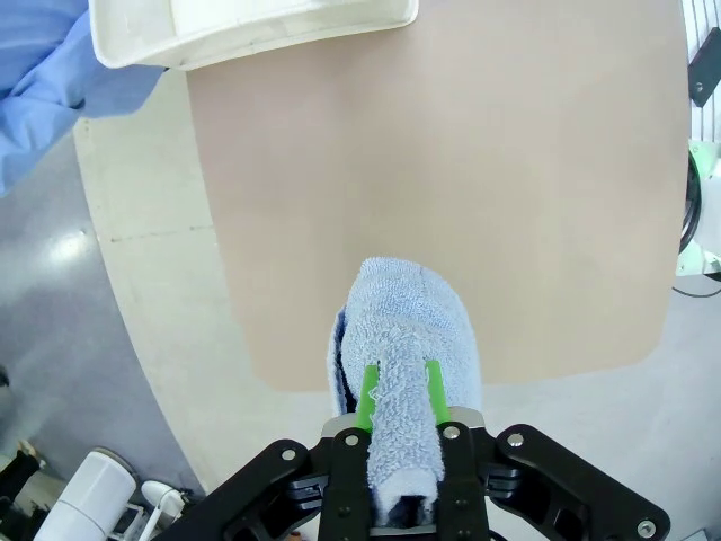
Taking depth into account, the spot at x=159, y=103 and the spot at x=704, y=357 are 102.3 inches apart.
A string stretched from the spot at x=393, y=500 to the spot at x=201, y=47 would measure 14.6 inches.
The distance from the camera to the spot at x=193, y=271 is 59.3 inches.
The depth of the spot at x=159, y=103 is 48.9 inches.
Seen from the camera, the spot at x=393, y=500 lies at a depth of 3.2 inches.
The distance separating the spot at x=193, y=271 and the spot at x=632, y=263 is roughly 57.5 inches.
